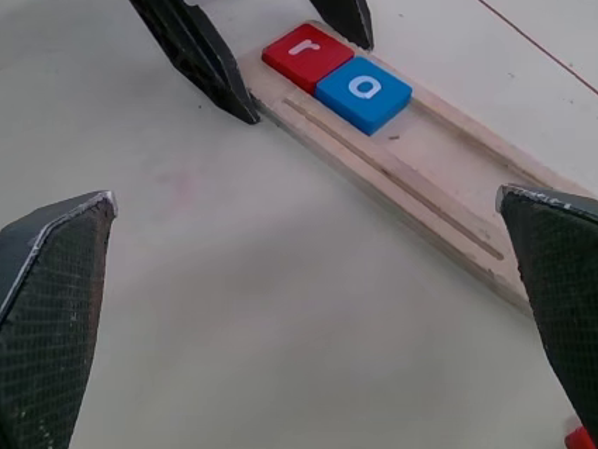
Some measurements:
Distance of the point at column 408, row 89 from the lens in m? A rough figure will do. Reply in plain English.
Approximately 0.25m.
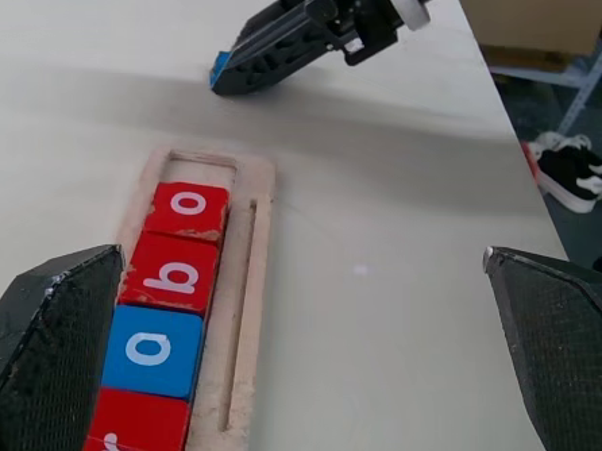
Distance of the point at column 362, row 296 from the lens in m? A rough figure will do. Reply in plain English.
Approximately 0.21m.
